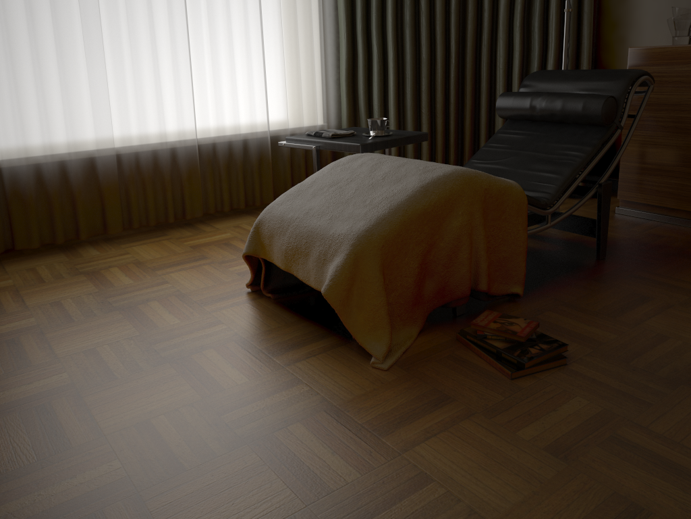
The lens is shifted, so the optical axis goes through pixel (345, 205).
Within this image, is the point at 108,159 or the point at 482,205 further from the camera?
the point at 108,159

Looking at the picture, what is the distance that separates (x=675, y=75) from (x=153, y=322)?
267 cm

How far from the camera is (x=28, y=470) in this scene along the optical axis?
136 cm

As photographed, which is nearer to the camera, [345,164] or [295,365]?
[295,365]

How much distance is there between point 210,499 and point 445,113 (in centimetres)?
292

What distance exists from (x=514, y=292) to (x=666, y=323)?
494 mm

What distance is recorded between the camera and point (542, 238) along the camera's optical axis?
292cm

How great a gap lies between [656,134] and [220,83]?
7.70 feet

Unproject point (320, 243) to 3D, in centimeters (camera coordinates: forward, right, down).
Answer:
(190, -8, 12)

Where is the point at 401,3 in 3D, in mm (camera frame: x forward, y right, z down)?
(3641, 344, -1232)

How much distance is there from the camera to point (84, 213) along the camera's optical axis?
303 centimetres

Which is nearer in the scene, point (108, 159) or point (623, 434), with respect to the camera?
point (623, 434)

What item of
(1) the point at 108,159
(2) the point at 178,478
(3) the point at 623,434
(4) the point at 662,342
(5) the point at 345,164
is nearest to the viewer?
(2) the point at 178,478

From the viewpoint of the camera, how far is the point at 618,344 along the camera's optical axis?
1.84 metres

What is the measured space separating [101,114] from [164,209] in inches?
24.1

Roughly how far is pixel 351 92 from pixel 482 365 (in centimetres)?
240

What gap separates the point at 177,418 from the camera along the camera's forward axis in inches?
60.5

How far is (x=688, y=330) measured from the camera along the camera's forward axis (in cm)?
192

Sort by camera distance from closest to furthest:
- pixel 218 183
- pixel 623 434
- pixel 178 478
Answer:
pixel 178 478
pixel 623 434
pixel 218 183

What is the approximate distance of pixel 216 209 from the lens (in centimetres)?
351

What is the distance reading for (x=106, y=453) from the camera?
1.41 m

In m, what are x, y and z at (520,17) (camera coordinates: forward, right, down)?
(3.54, 1.04, -1.11)

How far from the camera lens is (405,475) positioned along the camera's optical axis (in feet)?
4.26
